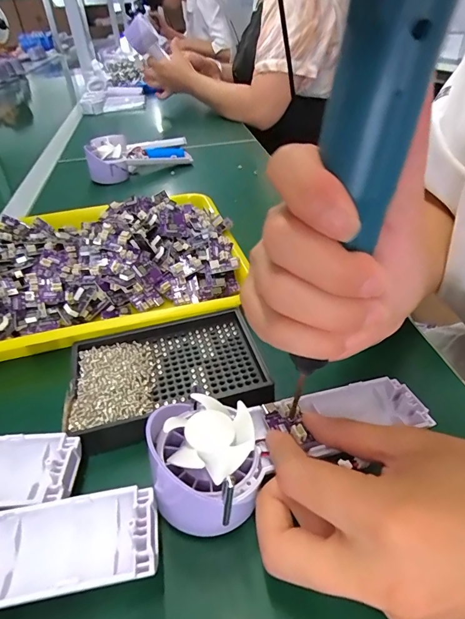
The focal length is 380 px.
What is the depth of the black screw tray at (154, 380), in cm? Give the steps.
Edge pixels: (62, 425), (266, 367)
Physical size ≈ 15.8 cm
Apparent size = √((266 − 62)² + (425 − 367)²) = 212 px
Depth = focal length × physical size ÷ apparent size = 380 × 15.8 ÷ 212 = 28.3 cm
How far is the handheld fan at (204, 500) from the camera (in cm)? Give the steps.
Edge pixels: (149, 462), (436, 424)
Physical size ≈ 17.8 cm
Apparent size = √((436 − 149)² + (462 − 424)²) = 290 px
Depth = focal length × physical size ÷ apparent size = 380 × 17.8 ÷ 290 = 23.3 cm
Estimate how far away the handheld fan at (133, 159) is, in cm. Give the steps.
Edge pixels: (87, 165), (186, 140)
Physical size ≈ 18.2 cm
Apparent size = √((186 − 87)² + (165 − 140)²) = 102 px
Depth = focal length × physical size ÷ apparent size = 380 × 18.2 ÷ 102 = 67.8 cm
